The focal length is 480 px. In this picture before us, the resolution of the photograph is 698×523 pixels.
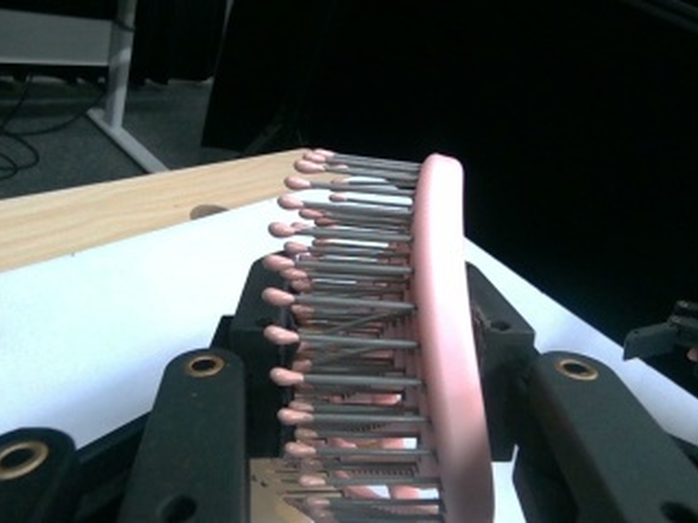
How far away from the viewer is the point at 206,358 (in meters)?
0.07

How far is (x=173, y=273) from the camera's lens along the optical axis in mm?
336

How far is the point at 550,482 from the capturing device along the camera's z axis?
7.2 cm

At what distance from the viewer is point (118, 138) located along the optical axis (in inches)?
64.35

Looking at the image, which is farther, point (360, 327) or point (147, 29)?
point (147, 29)

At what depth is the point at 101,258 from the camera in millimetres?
320

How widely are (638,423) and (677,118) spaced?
4.133ft

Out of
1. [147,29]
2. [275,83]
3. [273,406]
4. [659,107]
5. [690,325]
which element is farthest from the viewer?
[147,29]

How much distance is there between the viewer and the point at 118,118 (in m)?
1.66

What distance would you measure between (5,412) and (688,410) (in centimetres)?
55.3

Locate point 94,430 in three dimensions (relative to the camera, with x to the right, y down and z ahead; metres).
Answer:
(-0.130, 0.086, 0.231)

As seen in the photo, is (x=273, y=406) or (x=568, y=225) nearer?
(x=273, y=406)

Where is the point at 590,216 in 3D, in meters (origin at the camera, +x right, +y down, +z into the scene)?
(0.600, -0.112, 1.223)

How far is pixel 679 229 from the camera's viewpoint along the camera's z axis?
3.698ft

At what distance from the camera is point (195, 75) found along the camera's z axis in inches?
89.42

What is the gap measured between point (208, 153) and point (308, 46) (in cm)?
65.4

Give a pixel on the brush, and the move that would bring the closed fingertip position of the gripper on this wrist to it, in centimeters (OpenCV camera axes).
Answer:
(446,327), offset (1.3, 0.3, -3.7)

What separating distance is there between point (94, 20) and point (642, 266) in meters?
1.73
